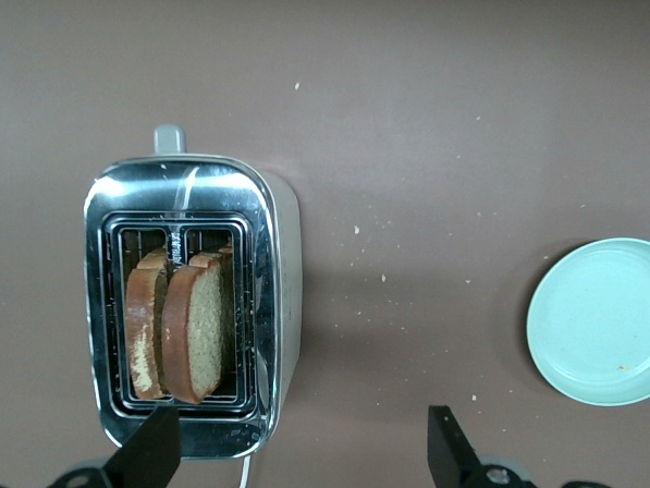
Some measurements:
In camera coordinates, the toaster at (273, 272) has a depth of 12.8 in.
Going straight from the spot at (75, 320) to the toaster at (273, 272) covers 13.6 in.
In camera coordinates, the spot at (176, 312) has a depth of 11.2 in.
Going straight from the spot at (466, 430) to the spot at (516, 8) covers 19.6 in.
